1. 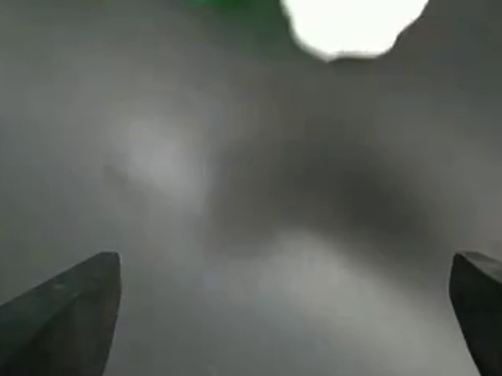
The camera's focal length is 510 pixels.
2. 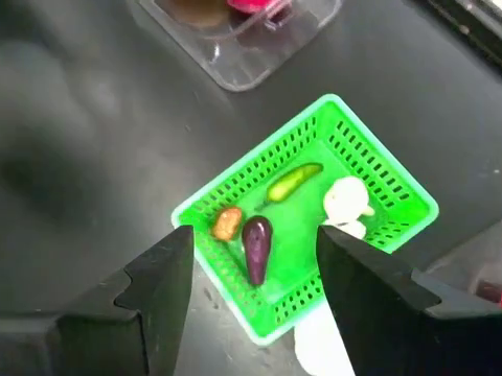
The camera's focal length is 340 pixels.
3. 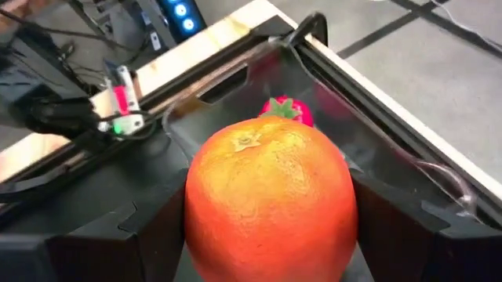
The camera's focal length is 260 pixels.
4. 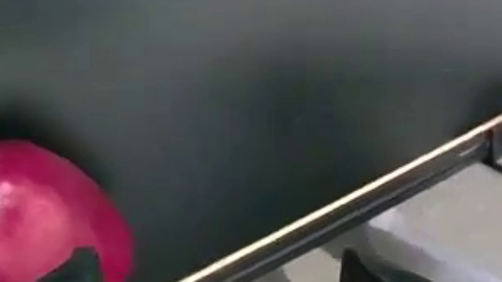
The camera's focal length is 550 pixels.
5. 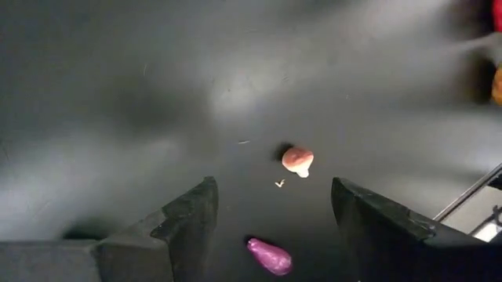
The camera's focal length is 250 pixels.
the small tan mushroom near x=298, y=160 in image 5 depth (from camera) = 24.3 cm
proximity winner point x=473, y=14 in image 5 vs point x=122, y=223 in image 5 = Point x=122, y=223 in image 5
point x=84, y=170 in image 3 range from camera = 42.7 cm
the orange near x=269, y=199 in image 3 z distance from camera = 7.3 cm
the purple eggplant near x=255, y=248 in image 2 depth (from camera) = 27.0 cm
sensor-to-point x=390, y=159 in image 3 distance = 29.8 cm
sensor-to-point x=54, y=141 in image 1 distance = 24.4 cm
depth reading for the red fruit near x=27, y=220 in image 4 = 19.5 cm
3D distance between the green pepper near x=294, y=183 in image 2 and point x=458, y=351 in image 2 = 23.3 cm
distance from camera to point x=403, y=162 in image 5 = 33.2 cm
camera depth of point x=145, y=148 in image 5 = 20.9 cm
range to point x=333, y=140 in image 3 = 33.3 cm
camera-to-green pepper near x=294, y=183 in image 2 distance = 28.5 cm
